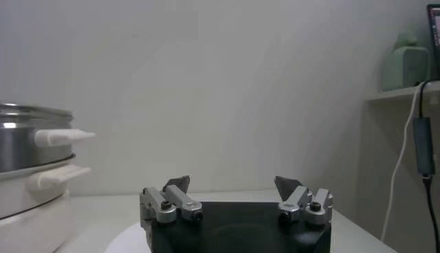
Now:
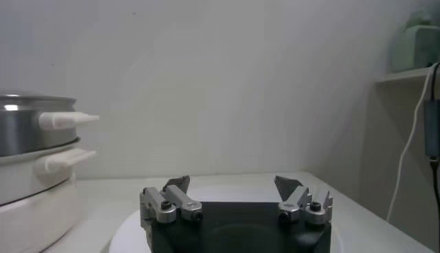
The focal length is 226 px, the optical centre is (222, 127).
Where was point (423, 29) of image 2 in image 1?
[410, 50]
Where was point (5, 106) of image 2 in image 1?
[4, 124]
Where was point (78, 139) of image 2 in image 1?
[74, 155]
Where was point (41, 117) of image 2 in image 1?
[37, 135]
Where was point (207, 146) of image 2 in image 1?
[203, 163]
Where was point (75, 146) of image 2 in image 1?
[70, 163]
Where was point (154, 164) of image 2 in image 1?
[149, 181]
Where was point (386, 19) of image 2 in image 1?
[375, 40]
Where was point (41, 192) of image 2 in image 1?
[33, 209]
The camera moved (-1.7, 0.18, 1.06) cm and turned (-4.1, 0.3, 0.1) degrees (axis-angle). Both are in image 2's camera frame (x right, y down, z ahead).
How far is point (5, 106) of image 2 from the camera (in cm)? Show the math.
Match in image 1: (4, 124)
Lens distortion: small
With the camera's turn undone = (4, 124) rotated by (4.1, -0.3, -0.1) degrees = (1, 108)
Shift in x = 1 - 5 = -4 px, too small to triangulate
Estimated depth ≈ 28.2 cm
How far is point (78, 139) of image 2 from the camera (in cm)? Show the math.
Match in image 1: (74, 155)
Lens distortion: small
With the camera's turn undone = (74, 155) rotated by (4.1, -0.3, -0.1) degrees = (73, 139)
Shift in x = 73 - 78 = -5 px, too small to triangulate
Estimated depth ≈ 41.0 cm
